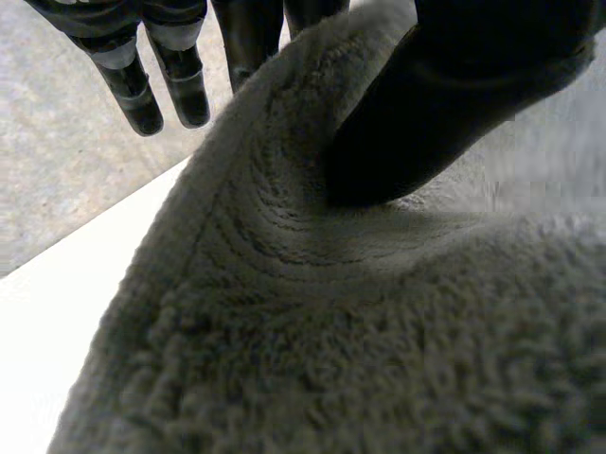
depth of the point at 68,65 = 49.1 cm
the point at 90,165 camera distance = 52.3 cm
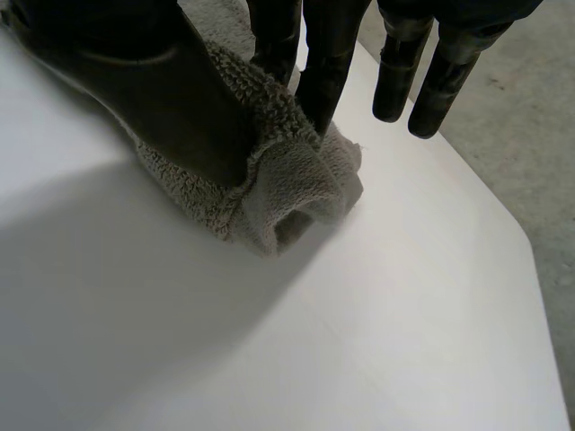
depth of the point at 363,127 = 36.7 cm
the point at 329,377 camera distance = 16.8 cm
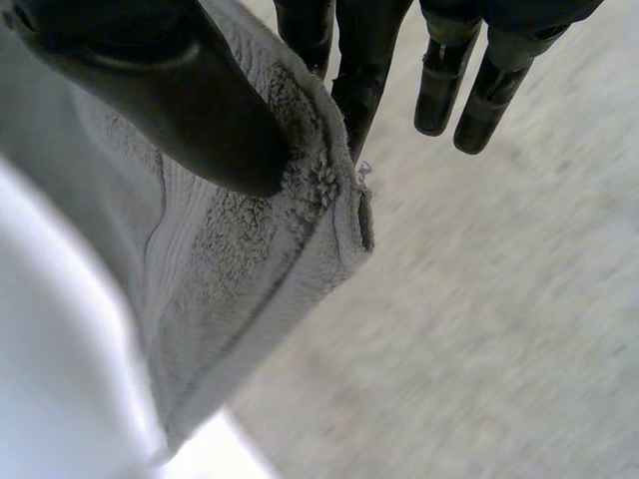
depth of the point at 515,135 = 54.3 cm
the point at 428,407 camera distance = 53.4 cm
